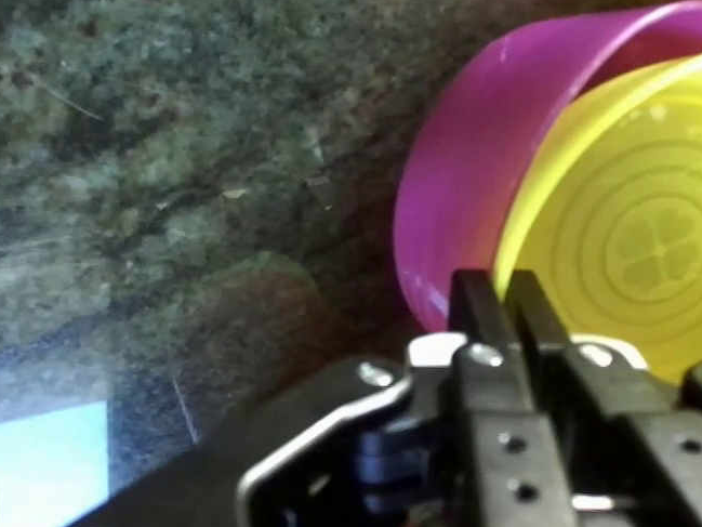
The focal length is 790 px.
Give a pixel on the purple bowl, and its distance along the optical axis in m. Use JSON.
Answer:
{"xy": [465, 162], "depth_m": 0.192}

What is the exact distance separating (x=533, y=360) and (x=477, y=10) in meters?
0.123

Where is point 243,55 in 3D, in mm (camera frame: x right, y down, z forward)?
(-29, -56, 213)

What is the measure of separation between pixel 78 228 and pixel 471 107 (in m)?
0.114

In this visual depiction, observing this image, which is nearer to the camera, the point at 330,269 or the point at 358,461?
the point at 358,461

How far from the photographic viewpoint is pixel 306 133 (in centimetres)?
22.9

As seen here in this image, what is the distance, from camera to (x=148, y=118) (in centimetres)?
21.4

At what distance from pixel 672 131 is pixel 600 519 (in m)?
0.137

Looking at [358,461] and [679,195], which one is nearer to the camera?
[358,461]

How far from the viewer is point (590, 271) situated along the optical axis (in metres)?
0.219

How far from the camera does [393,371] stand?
12.4 centimetres

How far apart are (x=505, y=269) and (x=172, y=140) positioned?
10.5cm

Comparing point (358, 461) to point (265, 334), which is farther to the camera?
point (265, 334)

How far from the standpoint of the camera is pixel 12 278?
0.225 metres

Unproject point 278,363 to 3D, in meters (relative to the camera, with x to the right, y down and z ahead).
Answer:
(-0.024, 0.033, 0.264)

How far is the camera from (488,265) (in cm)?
16.8

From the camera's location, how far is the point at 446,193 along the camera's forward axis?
19.5cm

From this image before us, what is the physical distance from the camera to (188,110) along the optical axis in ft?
0.709
